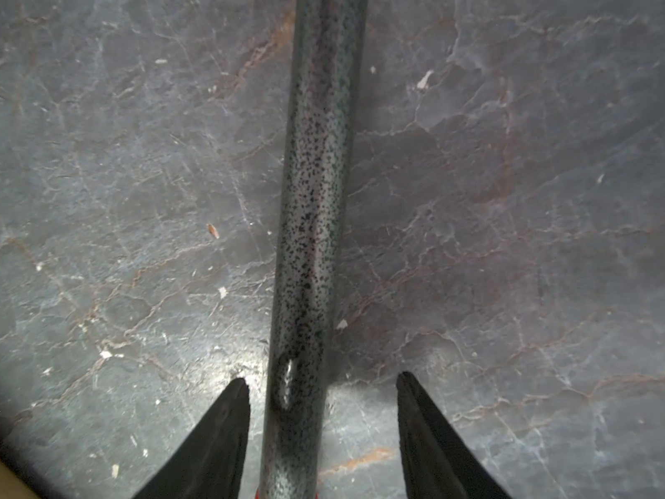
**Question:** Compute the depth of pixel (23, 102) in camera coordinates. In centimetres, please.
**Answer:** 11.7

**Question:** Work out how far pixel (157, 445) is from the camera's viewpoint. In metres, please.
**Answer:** 0.132

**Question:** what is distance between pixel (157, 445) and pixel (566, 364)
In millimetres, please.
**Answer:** 184

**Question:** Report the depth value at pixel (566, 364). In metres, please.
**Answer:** 0.118

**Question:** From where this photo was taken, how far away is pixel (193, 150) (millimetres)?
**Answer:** 116

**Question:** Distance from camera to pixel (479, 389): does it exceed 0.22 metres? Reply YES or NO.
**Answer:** NO

